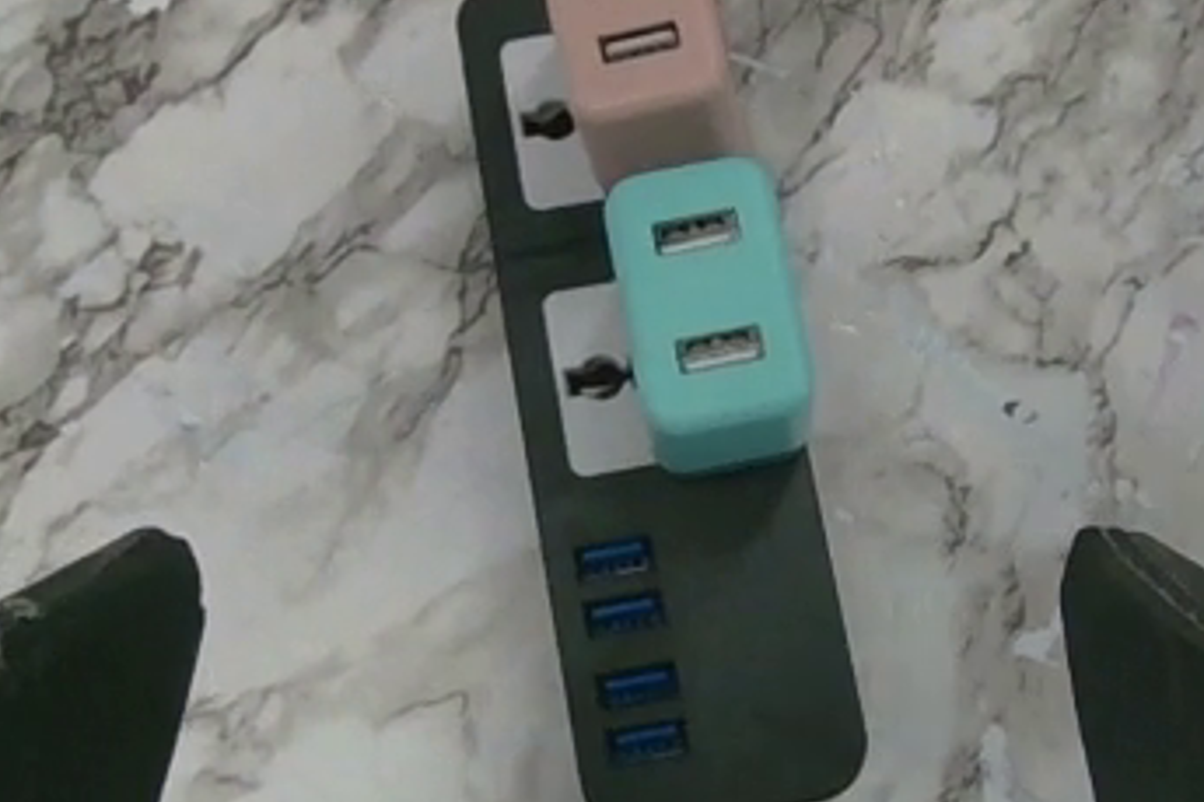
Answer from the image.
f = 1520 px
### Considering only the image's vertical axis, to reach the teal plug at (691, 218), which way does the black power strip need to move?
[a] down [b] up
b

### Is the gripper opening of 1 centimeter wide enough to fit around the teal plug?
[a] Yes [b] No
b

